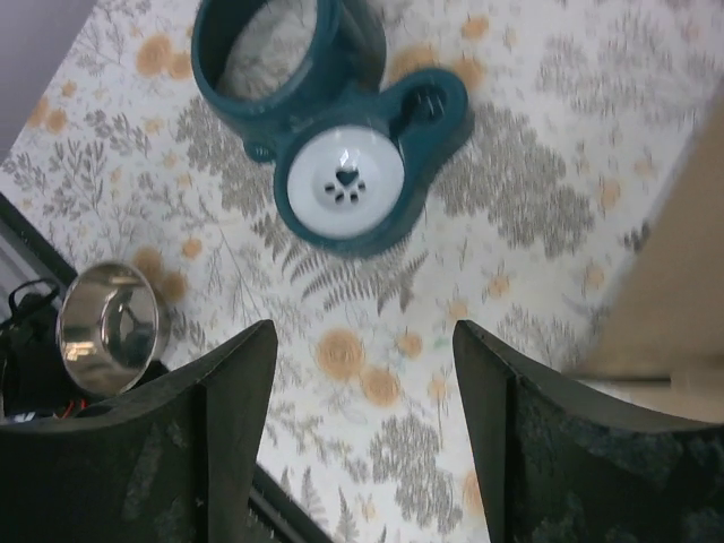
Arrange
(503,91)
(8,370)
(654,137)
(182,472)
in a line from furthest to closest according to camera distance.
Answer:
(8,370) > (503,91) > (654,137) > (182,472)

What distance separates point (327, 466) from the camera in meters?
0.34

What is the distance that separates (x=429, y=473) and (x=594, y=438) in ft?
0.94

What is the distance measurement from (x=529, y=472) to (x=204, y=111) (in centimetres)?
43.2

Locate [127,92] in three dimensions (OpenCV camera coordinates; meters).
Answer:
(-0.249, -0.191, 0.456)

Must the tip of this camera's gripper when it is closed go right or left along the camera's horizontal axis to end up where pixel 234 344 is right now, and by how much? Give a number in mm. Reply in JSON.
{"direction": "left", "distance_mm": 34}

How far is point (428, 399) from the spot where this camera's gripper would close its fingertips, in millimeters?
193

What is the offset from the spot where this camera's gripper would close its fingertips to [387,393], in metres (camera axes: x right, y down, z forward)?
(0.017, 0.068, 0.183)

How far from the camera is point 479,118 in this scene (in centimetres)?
33.4

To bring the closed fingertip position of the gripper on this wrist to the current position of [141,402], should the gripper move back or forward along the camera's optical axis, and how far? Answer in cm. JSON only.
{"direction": "back", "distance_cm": 6.8}

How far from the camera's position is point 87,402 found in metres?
0.41

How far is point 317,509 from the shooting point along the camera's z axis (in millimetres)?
340

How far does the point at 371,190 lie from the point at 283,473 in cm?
23.4

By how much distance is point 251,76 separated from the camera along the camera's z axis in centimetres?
40.7

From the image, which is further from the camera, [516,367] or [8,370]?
[8,370]

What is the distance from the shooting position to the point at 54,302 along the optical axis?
17.62 inches

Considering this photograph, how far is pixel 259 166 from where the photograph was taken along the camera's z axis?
392mm

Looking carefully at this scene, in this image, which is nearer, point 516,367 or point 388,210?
point 516,367

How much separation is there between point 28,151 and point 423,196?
461mm

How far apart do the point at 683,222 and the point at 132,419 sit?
0.916 feet

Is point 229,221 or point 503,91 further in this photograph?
point 229,221

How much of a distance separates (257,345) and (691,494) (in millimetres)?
105

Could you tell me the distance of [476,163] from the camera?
33.1cm

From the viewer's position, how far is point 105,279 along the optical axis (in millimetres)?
402

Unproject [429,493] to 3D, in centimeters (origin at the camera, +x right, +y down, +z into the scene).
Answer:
(4.5, 15.5, 31.5)

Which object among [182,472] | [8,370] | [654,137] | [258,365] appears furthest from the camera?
[8,370]

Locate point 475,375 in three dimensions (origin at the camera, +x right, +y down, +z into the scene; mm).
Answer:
(30, 27, 121)
